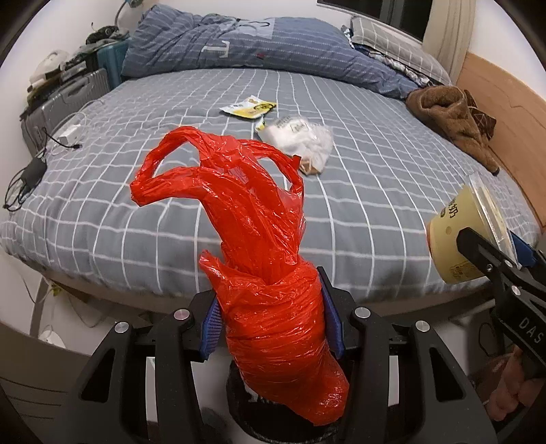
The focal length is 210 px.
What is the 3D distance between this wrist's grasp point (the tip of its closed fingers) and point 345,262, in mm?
118

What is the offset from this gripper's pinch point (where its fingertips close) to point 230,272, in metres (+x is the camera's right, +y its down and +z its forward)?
(-0.017, -0.014, -0.043)

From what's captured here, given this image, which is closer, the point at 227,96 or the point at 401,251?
the point at 401,251

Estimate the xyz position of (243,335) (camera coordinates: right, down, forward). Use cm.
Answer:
(-1.1, 4.7, 8.0)

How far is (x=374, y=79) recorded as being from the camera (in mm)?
735

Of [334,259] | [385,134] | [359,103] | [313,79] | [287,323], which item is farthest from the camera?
[313,79]

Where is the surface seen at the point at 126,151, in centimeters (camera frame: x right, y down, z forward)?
(-24.7, -12.4, 28.0)

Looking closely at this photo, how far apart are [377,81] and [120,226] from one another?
1120mm

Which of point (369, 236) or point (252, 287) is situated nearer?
point (252, 287)

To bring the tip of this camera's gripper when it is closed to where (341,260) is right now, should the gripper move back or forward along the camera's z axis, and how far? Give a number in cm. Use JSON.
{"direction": "forward", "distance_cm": 8.6}

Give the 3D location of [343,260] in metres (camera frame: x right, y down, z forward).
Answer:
(0.078, 0.039, 0.216)

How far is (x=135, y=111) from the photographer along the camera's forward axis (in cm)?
40.6

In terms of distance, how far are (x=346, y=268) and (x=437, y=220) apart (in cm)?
11.3

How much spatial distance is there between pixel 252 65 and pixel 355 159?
779mm

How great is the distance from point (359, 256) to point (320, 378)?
15.7 centimetres

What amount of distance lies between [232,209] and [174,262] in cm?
15.1

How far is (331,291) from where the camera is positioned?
0.091 meters

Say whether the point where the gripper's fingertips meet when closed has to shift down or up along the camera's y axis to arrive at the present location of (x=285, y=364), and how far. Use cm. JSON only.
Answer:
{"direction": "down", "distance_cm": 2.6}

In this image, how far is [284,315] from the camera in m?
0.081

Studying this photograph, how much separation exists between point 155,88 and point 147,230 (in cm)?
67.4

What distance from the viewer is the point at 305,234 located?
0.223 metres

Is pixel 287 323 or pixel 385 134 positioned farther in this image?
pixel 385 134

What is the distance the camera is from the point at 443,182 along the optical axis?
1.110 feet

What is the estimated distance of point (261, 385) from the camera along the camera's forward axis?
0.082m

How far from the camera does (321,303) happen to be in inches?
3.56

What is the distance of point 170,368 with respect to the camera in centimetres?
4.7

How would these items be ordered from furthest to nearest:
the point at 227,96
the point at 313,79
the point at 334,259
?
the point at 313,79
the point at 227,96
the point at 334,259
